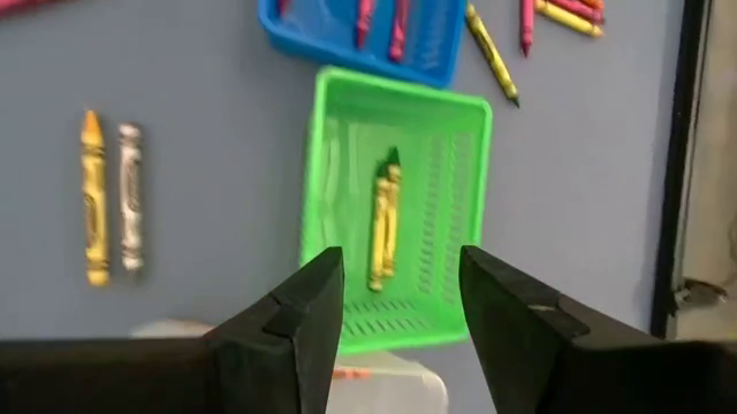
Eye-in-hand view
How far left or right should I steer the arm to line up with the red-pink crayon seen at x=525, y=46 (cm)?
12.1 centimeters to the right
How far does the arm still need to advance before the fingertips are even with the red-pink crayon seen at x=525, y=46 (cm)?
roughly 23.7 centimeters
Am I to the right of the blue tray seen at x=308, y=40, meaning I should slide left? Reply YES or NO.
YES
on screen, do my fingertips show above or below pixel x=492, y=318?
above
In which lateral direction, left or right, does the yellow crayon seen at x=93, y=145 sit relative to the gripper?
left
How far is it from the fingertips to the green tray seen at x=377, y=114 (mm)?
roughly 157 millimeters
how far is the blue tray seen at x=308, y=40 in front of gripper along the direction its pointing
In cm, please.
roughly 10.6 centimeters
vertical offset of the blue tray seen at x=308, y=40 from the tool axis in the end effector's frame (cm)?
6.7 centimeters up
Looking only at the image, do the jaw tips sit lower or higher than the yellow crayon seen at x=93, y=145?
lower
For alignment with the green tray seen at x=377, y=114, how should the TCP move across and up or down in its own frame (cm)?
0.3 centimeters to the left / 2.5 centimeters up
